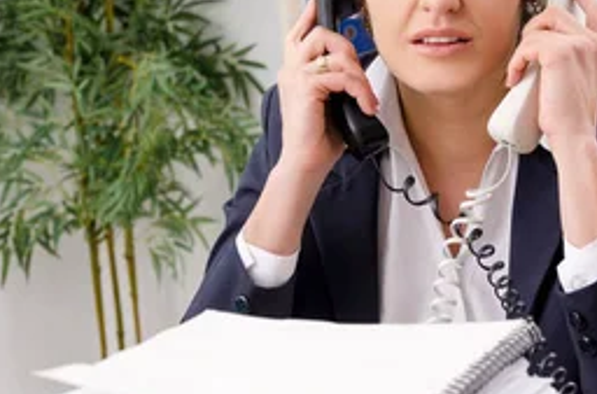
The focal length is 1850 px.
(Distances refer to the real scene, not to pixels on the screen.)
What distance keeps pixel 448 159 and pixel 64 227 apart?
2544 mm

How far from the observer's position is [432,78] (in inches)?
77.1

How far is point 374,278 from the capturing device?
1.99 meters

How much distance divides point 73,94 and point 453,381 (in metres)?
3.52

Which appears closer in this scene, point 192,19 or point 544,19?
point 544,19

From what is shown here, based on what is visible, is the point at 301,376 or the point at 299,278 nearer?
the point at 301,376

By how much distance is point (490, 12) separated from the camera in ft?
6.47

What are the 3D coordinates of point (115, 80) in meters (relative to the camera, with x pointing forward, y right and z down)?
(4.52, -0.45, -0.29)

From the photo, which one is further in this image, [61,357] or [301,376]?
[61,357]

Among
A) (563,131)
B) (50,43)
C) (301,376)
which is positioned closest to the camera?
(301,376)

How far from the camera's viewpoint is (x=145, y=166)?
4408 millimetres

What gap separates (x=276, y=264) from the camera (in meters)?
1.90

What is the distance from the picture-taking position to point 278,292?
1.91 meters

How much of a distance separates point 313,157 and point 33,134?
2682 millimetres

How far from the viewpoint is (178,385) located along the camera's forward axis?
1.01 m

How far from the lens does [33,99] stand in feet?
15.1

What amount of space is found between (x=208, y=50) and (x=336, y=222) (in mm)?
2765

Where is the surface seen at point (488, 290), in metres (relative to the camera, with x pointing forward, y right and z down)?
(1.97, 0.20, 0.10)

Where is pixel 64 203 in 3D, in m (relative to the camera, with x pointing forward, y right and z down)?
(4.54, -0.58, 0.02)

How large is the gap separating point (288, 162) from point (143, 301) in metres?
3.03

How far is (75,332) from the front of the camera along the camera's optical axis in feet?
16.2

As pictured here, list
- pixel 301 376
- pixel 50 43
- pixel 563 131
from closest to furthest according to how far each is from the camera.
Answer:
pixel 301 376, pixel 563 131, pixel 50 43

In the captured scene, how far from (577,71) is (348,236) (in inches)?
12.7
